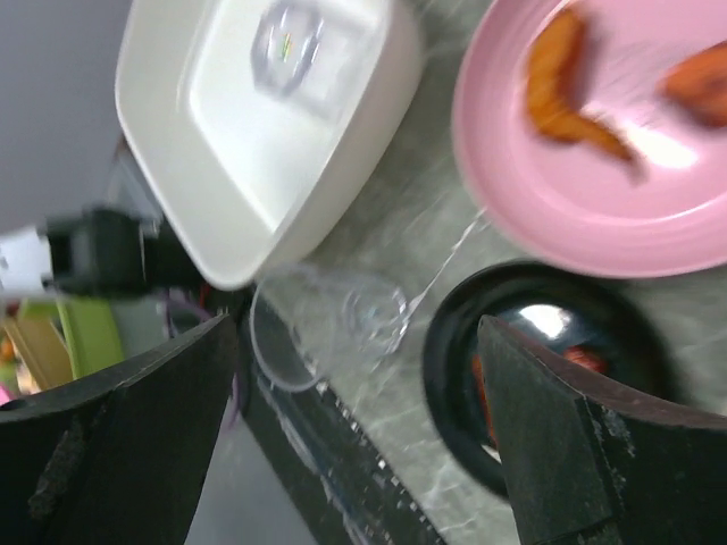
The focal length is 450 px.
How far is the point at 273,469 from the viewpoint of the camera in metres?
0.435

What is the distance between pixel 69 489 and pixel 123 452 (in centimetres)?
1.4

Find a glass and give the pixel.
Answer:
(329, 318)

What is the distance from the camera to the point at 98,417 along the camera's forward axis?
0.076m

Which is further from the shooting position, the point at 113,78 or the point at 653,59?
the point at 113,78

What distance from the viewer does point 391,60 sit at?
0.274 m

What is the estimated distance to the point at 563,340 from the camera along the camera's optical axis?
0.261 metres

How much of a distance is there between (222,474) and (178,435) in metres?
0.449

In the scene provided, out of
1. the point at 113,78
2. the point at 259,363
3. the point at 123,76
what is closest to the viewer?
the point at 259,363

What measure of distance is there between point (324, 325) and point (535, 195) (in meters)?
0.213

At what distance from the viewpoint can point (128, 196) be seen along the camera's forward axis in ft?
2.155

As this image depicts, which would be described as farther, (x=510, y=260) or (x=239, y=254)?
(x=239, y=254)

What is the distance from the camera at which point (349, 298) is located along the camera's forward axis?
380 mm

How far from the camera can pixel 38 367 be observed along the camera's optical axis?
63.3 centimetres

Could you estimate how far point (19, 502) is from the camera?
2.42 inches

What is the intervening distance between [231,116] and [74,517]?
0.484 metres

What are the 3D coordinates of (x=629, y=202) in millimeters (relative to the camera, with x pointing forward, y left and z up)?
(242, -141, 37)

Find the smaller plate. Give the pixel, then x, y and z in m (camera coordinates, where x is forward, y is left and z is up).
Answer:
(449, 352), at (0.299, -0.052, -0.055)

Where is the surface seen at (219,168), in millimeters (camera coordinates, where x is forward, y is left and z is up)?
(496, 170, 113)
